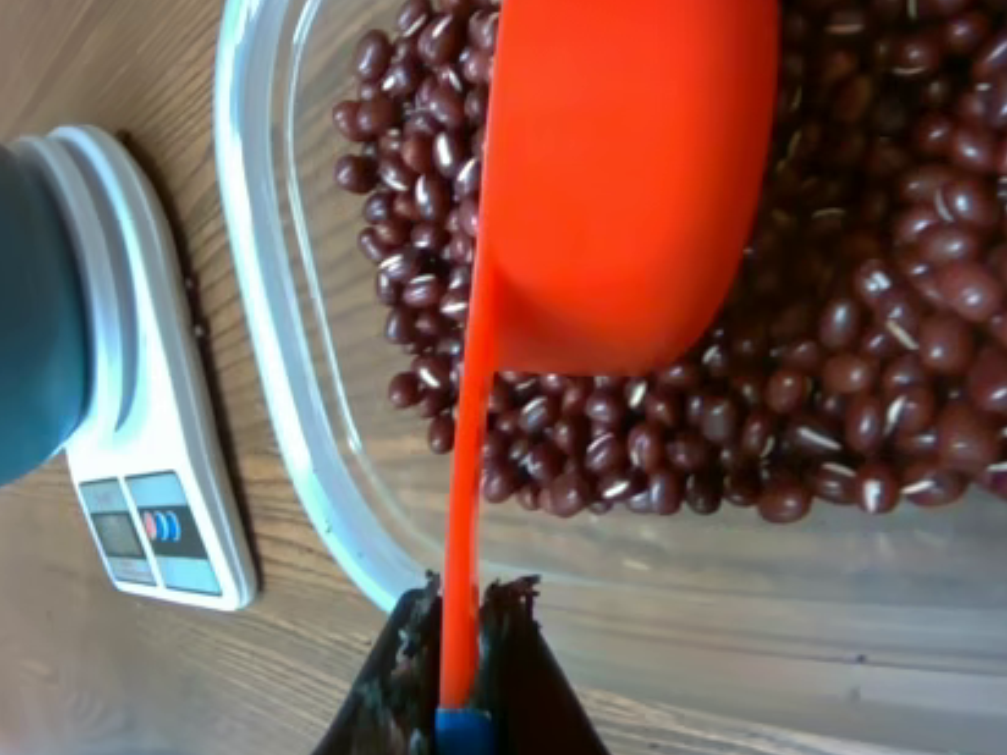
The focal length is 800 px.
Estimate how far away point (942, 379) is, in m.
0.096
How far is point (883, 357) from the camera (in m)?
0.103
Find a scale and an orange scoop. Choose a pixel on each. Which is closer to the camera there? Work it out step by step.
Scale: pixel (142, 453), depth ~ 33.5 cm
Orange scoop: pixel (631, 101), depth ~ 8.5 cm
Compare the depths: 8.5 < 33.5
Closer to the camera: orange scoop
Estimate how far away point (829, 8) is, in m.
0.110
